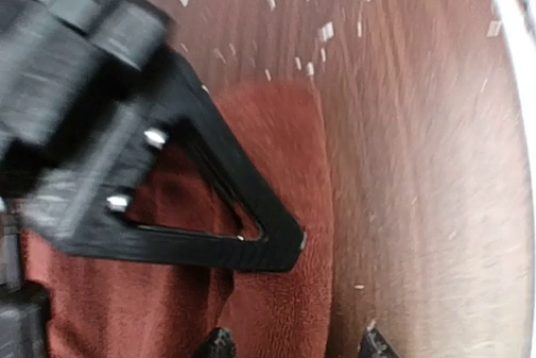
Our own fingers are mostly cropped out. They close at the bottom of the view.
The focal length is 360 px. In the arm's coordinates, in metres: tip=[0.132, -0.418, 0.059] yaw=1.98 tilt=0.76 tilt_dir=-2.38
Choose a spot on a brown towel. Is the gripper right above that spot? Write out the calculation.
Brown towel: at (128, 323)
Going straight down, the gripper lands at: (328, 321)
Offset right in the image: about -0.102 m
Offset up in the image: about -0.010 m
Image right, in the arm's axes = (cos(yaw), sin(yaw)) = (cos(1.98), sin(1.98)) = (-0.398, 0.917)
Image up, in the arm's axes = (-sin(yaw), cos(yaw)) = (-0.917, -0.398)
Move = offset right * image right + offset up * image up = -0.102 * (-0.398, 0.917) + (-0.010) * (-0.917, -0.398) = (0.050, -0.090) m
New position = tip + move = (0.132, -0.418) + (0.050, -0.090) = (0.182, -0.508) m
Length of the move = sqrt(0.050^2 + (-0.090)^2) = 0.103 m
Lined up (within 0.02 m)? 0.103 >= 0.02, so no
